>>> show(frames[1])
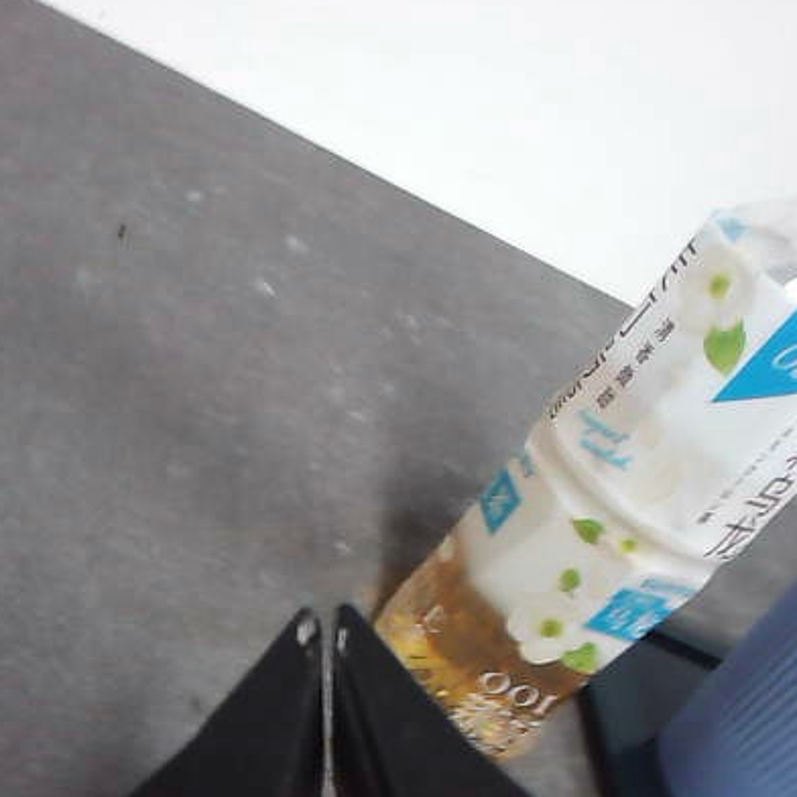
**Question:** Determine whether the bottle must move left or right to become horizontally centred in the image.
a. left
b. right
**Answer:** a. left

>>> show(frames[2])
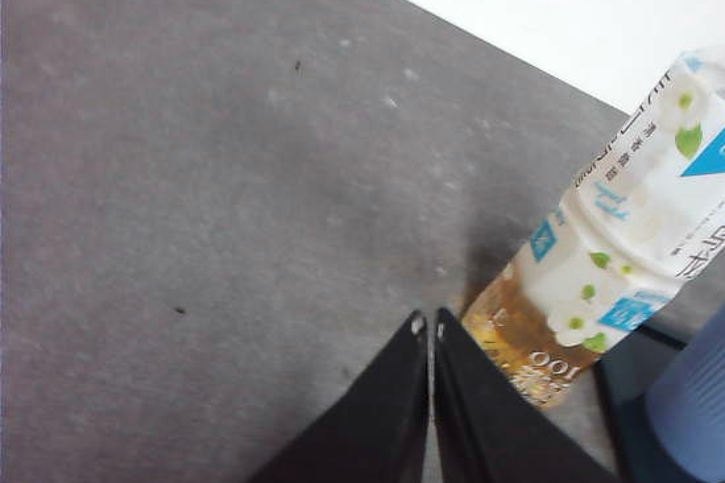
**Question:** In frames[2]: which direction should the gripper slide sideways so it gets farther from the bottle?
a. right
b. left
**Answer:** b. left

